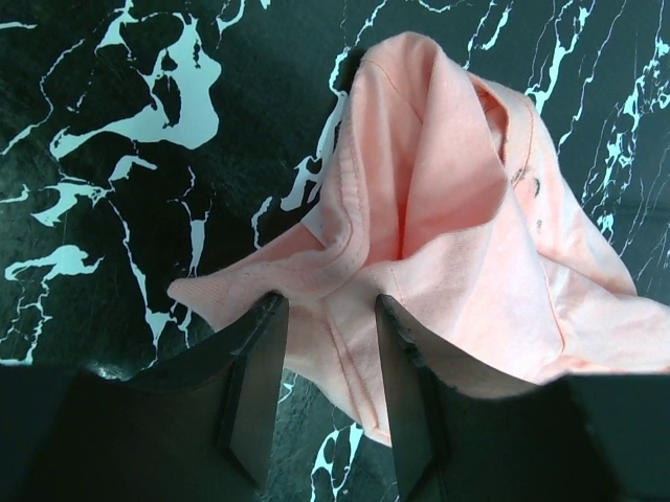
Is the cloth at 447,211 on the gripper's right or left side?
Answer: right
Would the cloth at 447,211 remain out ahead of the end effector after it moves 1 centimeter forward? Write 1 for yes and 0 for no.
Answer: 1
